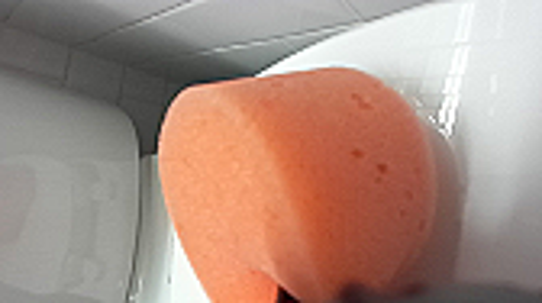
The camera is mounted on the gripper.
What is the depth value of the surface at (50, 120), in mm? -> I'd estimate 293mm.
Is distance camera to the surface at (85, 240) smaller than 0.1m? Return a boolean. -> False
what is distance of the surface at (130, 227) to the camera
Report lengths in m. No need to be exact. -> 0.35m.
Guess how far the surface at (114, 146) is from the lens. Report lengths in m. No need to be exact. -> Approximately 0.34m.
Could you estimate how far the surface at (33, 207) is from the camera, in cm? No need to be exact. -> The camera is 28cm from the surface at (33, 207).
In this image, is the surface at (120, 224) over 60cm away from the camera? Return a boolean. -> False
